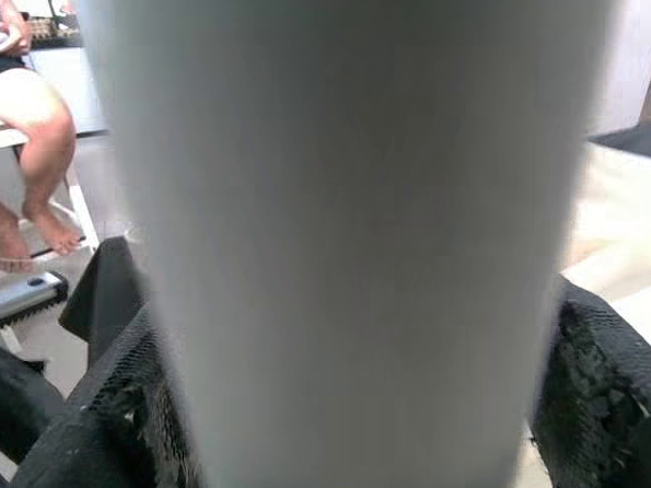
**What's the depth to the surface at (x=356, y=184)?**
It's about 4.4 cm away.

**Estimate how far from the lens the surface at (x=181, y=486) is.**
Its depth is about 6.6 cm.

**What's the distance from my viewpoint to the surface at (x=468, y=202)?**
It's 4.5 cm away.

